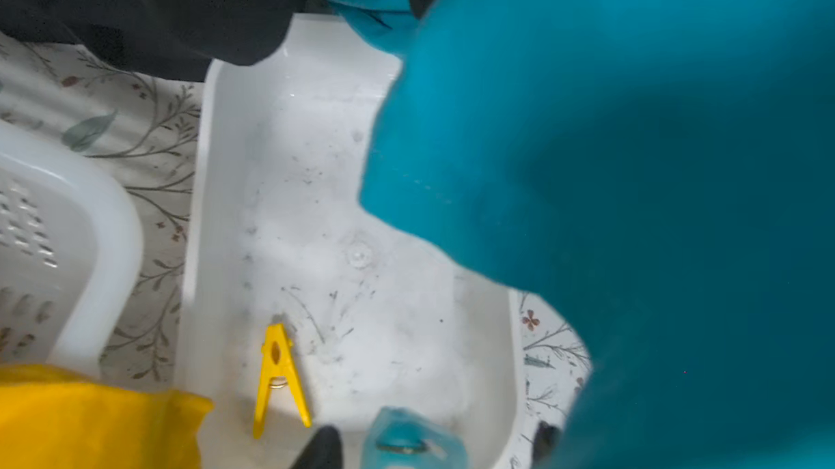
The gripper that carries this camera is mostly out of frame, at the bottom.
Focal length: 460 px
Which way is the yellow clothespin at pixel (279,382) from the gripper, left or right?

Left.

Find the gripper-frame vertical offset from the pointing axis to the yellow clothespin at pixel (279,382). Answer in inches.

It's 4.8 in down in the gripper's frame.

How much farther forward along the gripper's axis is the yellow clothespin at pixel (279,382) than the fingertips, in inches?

Around 5.0 in forward.

